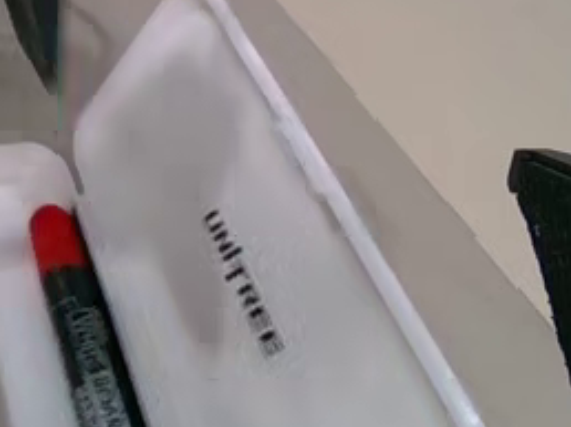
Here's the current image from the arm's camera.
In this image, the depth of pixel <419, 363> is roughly 20.1cm.
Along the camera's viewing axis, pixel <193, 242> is 26.7cm out.
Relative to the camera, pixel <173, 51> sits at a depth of 28.6cm.
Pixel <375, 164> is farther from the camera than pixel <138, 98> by 10.5cm.
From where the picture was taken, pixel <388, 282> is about 20.9cm away.
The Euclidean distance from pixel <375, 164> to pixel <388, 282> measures 19.7cm.
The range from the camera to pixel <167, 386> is 27.2cm.
